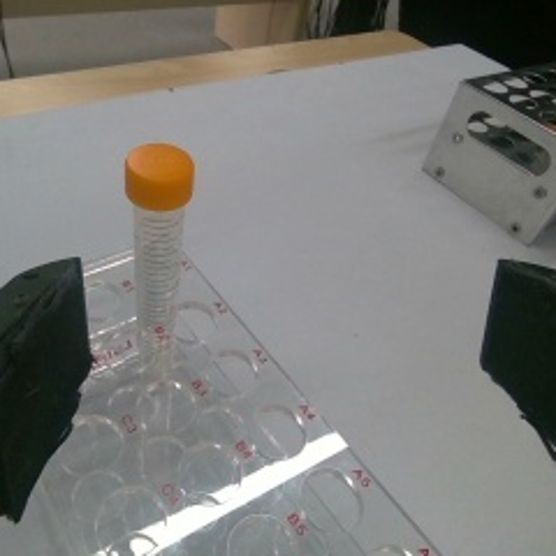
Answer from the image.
Q: need width of the orange cap at pixel (156,163)
[mm] Format: JSON
A: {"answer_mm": 20}
Q: At what distance from the camera does the orange cap at pixel (156,163) appear, in mm? Format: JSON
A: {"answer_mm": 150}
